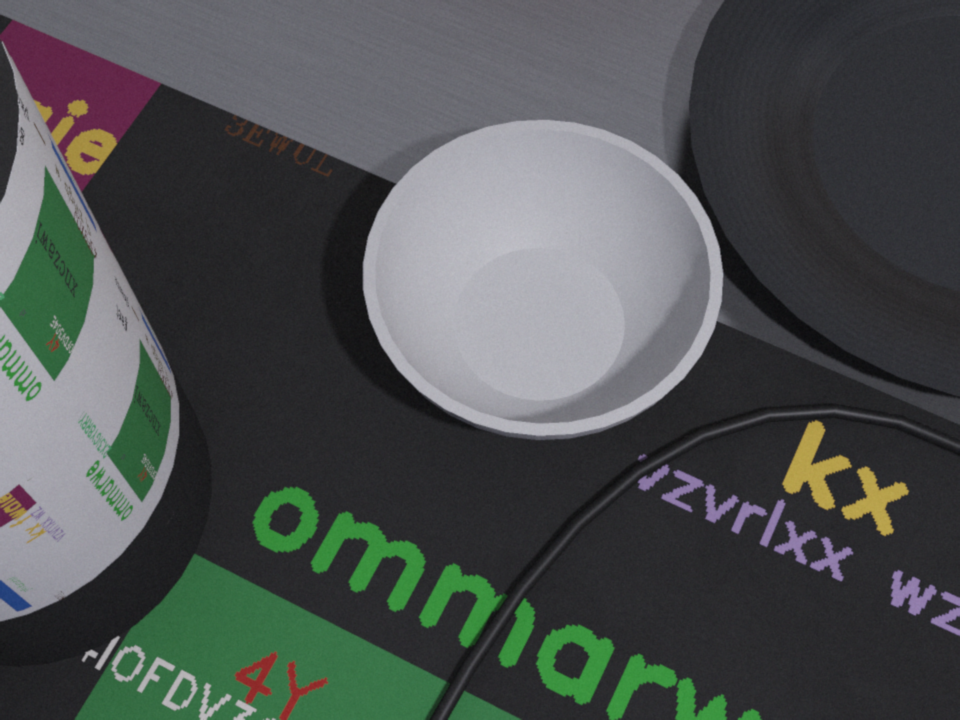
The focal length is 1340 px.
In the real scene, the bowl at (x=542, y=279) and the spot at (x=349, y=25) are separated by 10.8 cm, point to point.
A straight line from the spot at (x=499, y=631) to the spot at (x=209, y=533) would be 7.8 cm long.
The direct distance between the spot at (x=905, y=142) and the spot at (x=644, y=429) works out to 11.7 cm.
